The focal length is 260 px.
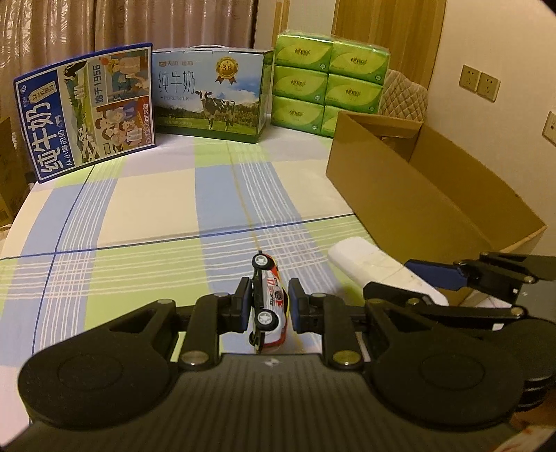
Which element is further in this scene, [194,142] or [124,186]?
[194,142]

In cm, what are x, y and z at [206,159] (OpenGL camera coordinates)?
(-12.4, 11.6, -47.7)

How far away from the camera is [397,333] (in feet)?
0.22

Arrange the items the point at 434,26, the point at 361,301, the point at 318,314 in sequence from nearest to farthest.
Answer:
the point at 318,314 < the point at 361,301 < the point at 434,26

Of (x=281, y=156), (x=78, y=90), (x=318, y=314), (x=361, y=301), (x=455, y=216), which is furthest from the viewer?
(x=281, y=156)

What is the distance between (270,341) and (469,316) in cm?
10.2

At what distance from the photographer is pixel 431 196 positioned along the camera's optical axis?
233 mm

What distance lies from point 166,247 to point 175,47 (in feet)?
4.20

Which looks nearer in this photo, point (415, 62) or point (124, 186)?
point (124, 186)

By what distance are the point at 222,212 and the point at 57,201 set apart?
305 millimetres

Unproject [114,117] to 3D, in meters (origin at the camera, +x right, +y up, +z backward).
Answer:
(-0.302, 0.198, -0.403)

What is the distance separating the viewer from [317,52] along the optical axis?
1.614ft

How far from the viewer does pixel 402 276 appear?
17.1 centimetres

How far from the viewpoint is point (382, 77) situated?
481 mm

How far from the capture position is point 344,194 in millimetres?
419

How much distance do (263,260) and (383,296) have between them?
0.08 m

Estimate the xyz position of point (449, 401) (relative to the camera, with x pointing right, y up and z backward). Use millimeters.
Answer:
(40, -40, -36)

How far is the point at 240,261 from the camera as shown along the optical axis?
303 mm

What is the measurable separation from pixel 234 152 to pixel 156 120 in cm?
21.8

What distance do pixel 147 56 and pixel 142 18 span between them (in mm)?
1050

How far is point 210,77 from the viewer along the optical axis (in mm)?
458

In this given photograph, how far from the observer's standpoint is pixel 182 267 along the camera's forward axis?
28.6 centimetres

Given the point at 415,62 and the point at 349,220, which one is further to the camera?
the point at 415,62
